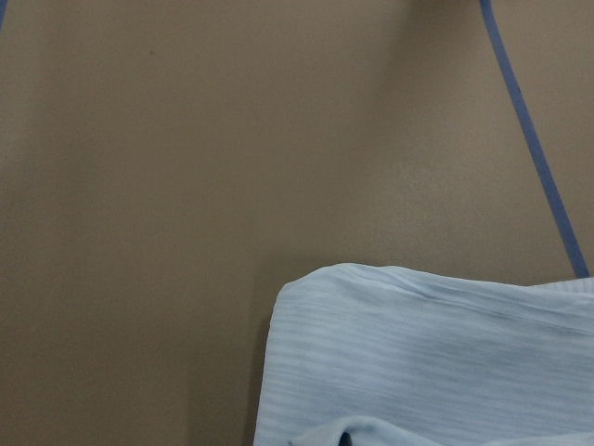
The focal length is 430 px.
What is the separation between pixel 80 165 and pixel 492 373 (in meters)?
0.287

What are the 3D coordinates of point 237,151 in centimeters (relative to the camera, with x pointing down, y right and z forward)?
(-5.1, -4.2, 30.0)

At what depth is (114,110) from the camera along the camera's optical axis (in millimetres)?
308

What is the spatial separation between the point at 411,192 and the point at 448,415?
139mm

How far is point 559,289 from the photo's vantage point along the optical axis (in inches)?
10.53

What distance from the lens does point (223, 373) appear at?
0.788 ft

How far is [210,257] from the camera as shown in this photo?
0.267 metres

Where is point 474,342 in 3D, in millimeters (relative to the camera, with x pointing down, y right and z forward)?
(68, 103, 252)

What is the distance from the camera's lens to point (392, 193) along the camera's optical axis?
0.962 feet

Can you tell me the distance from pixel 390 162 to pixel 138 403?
21.8 centimetres

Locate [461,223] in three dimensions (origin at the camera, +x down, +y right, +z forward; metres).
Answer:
(-0.001, 0.109, 0.287)

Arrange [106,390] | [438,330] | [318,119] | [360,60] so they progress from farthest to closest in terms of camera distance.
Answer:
1. [360,60]
2. [318,119]
3. [438,330]
4. [106,390]

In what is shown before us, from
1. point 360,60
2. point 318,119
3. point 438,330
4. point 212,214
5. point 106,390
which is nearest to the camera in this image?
point 106,390

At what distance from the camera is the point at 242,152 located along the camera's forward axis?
30.0cm

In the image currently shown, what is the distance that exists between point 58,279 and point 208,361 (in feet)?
0.339

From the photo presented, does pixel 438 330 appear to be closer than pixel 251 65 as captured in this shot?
Yes

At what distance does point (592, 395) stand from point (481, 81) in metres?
0.231

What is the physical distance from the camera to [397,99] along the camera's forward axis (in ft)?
1.071

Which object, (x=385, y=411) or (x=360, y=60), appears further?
(x=360, y=60)

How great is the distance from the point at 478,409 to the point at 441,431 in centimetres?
2.5

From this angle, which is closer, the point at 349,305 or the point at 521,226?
the point at 349,305

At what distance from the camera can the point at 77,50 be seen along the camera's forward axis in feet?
1.074

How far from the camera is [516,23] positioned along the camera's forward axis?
0.368 metres
